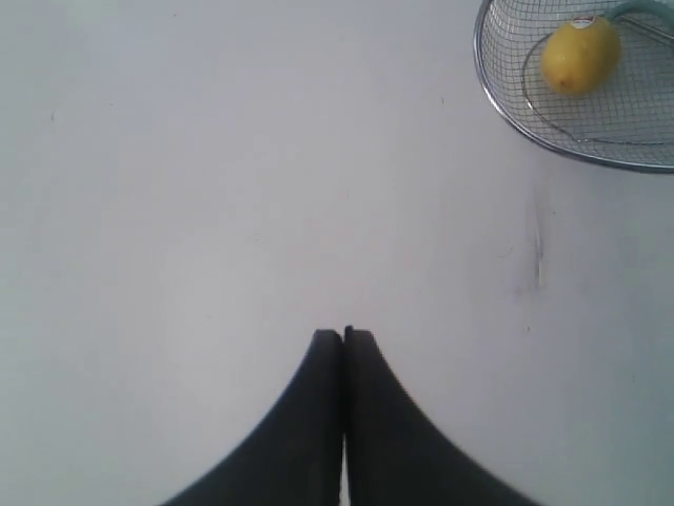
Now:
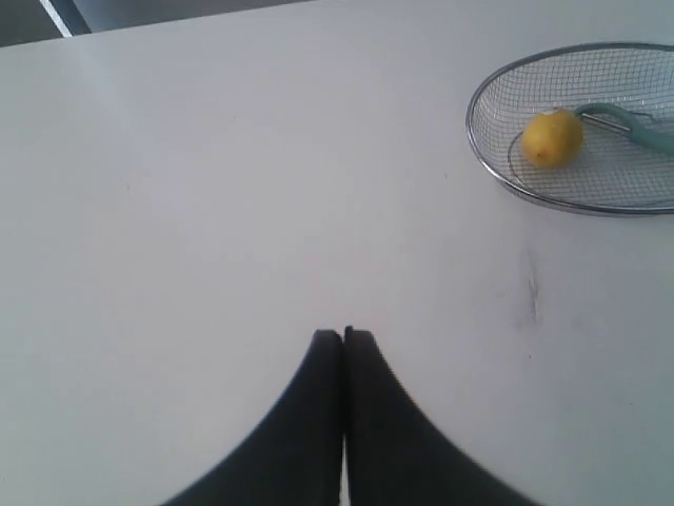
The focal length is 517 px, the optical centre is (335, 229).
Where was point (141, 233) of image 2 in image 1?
[81, 179]
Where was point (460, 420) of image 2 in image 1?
[450, 397]
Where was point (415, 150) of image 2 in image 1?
[408, 64]
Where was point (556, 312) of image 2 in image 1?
[563, 277]
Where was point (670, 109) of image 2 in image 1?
out of view
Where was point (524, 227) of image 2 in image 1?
[535, 169]
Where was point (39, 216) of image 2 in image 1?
out of view
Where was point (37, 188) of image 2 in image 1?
out of view
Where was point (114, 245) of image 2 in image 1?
[51, 194]
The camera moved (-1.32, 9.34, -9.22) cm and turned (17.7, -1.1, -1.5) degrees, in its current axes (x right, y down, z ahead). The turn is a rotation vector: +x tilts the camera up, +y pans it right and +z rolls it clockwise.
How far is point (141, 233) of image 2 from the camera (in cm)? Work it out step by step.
Same point in image 1: (81, 179)
Lens distortion: small
With the camera's turn undone = (81, 179) rotated by (-17.7, 1.1, 1.5) degrees = (89, 334)
Disparity in y = 334 - 233 = 101 px
Pixels from centre = 334 - 229 = 105 px
Depth = (focal length * move down - pixels from centre * move ahead) / disparity = (517 * 9.34 - 105 * (-9.22)) / 101 = (4828.78 - (-968.1)) / 101 = 5796.88 / 101 = 57.4 cm
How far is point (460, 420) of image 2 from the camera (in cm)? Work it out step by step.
Same point in image 1: (450, 397)
Lens distortion: small
With the camera's turn undone = (450, 397) rotated by (-17.7, 1.1, 1.5) degrees = (474, 606)
Disparity in y = 606 - 420 = 186 px
Pixels from centre = 606 - 229 = 377 px
Depth = (focal length * move down - pixels from centre * move ahead) / disparity = (517 * 9.34 - 377 * (-9.22)) / 186 = (4828.78 - (-3475.94)) / 186 = 8304.72 / 186 = 44.6 cm
